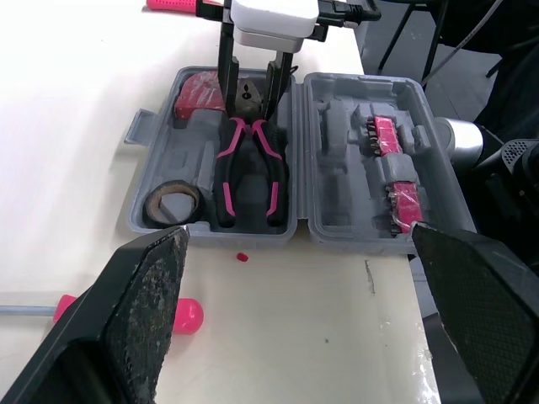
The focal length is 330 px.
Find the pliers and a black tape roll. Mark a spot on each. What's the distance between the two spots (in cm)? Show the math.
Pliers: at (232, 130), depth: about 27.2 cm
Black tape roll: at (171, 187), depth: about 24.9 cm
Offset in the image plane: about 6.4 cm
Depth offset = 27.2 - 24.9 = 2.3 cm
Straight-line distance = sqrt(offset in the image plane^2 + depth offset^2) = sqrt(6.4^2 + 2.3^2) = 6.8 cm
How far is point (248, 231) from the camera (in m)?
0.233
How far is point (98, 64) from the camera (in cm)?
36.4
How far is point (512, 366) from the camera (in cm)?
6.2
